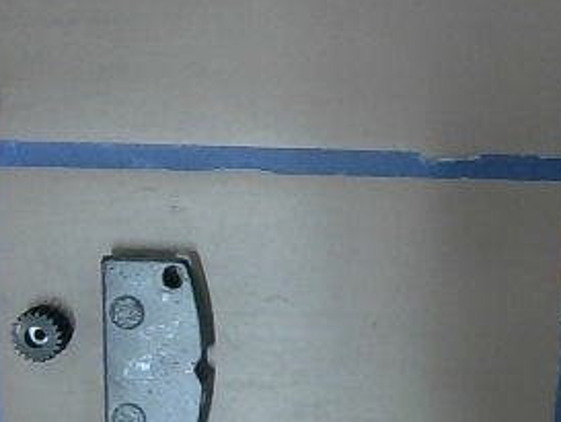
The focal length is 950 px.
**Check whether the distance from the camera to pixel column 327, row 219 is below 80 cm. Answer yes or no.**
Yes.

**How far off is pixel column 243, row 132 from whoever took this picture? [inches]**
14.7 in.

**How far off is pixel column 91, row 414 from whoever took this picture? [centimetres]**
40.1 cm.

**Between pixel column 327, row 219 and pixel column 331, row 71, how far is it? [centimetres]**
5.7 cm.

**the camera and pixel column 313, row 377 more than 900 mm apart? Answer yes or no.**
No.

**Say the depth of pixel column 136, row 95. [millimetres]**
377 mm.

